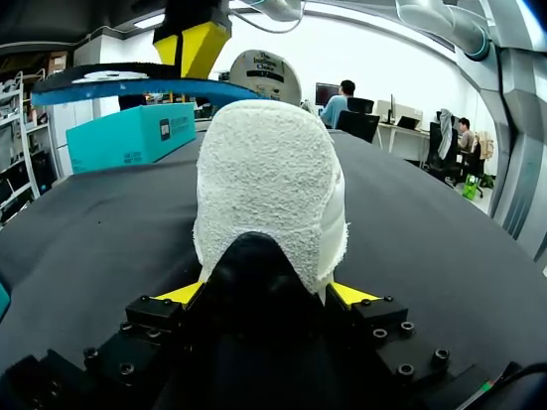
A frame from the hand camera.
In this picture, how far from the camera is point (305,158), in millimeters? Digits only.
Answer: 86
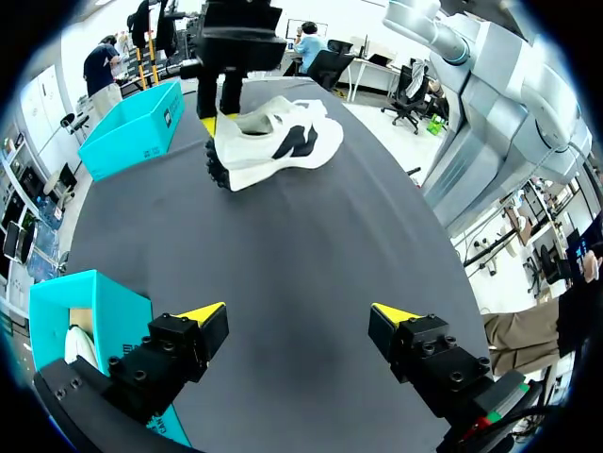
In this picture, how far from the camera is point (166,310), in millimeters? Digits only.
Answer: 251
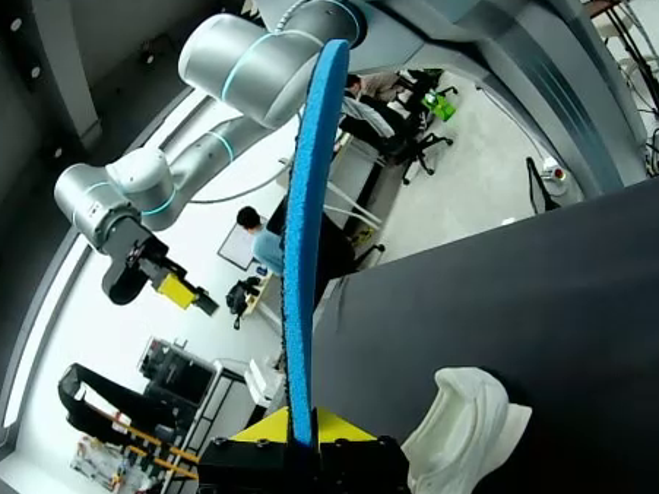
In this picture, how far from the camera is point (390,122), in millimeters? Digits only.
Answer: 2612
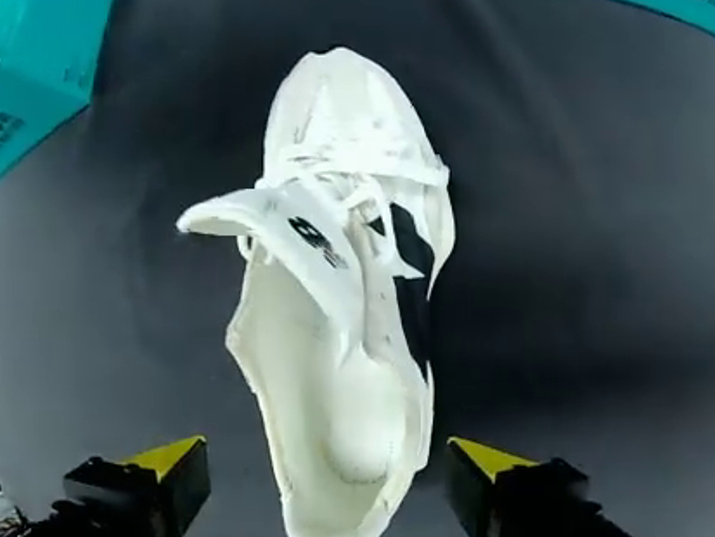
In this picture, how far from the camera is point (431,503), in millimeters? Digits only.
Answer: 229
